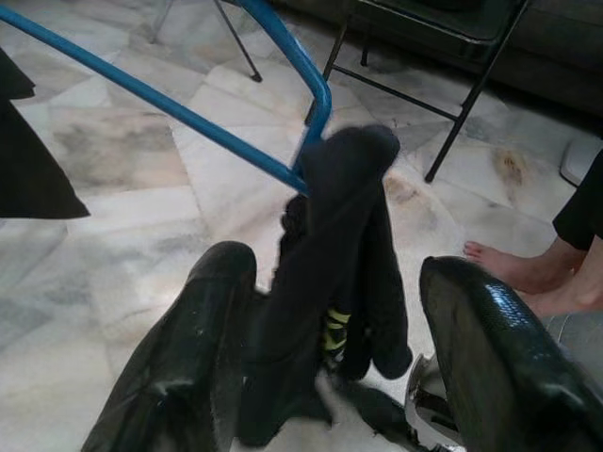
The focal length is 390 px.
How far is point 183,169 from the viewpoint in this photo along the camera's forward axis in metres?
1.085

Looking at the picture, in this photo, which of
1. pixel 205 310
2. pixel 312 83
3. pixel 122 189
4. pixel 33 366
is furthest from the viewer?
pixel 122 189

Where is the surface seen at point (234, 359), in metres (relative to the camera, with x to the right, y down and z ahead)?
(-0.013, 0.026, 0.072)

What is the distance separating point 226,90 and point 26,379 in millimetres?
982

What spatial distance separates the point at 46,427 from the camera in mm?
711

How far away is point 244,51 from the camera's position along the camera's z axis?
4.191 feet

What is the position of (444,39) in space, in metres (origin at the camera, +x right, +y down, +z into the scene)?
(0.330, -0.436, 0.890)

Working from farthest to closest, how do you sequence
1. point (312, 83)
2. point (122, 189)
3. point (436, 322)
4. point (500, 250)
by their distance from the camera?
point (500, 250), point (122, 189), point (312, 83), point (436, 322)

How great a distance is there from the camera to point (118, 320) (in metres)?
0.835

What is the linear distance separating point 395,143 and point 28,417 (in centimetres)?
89.4

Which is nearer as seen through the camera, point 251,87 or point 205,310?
point 205,310

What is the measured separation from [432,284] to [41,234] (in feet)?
3.521

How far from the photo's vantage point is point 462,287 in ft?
0.254

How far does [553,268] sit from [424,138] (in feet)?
2.109

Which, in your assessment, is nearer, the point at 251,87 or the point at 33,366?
the point at 33,366

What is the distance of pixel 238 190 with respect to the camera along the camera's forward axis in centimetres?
106.6

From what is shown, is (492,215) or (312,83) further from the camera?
(492,215)

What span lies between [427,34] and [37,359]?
1.113m

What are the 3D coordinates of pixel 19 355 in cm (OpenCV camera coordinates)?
(-58.1, 26.8, 77.7)

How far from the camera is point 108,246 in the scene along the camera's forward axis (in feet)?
3.051

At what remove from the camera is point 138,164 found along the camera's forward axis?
1.078m

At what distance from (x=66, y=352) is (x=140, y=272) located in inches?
8.58

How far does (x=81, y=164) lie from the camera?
105.6 centimetres
